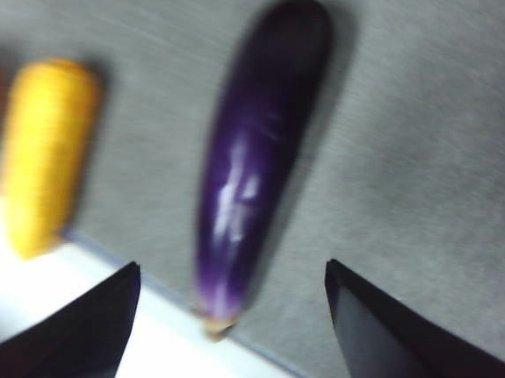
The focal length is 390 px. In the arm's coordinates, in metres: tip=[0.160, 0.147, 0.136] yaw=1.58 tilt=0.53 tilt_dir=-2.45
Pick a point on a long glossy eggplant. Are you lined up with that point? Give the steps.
Long glossy eggplant: pixel (256, 158)
Where the gripper would land: (301, 235)
Gap right in the image ≈ -0.016 m
Gap up in the image ≈ 0.042 m
Image right, in the arm's axes = (cos(yaw), sin(yaw)) = (cos(1.58), sin(1.58)) = (-0.009, 1.000)
Image up, in the arm's axes = (-sin(yaw), cos(yaw)) = (-1.000, -0.009)
Move = gap right × image right + gap up × image up = -0.016 × (-0.009, 1.000) + 0.042 × (-1.000, -0.009) = (-0.042, -0.016) m
New position = tip + move = (0.160, 0.147) + (-0.042, -0.016) = (0.118, 0.131) m
Length of the move = √((-0.042)² + (-0.016)²) = 0.045 m
Lined up (within 0.02 m)? 0.045 ≥ 0.02, so no
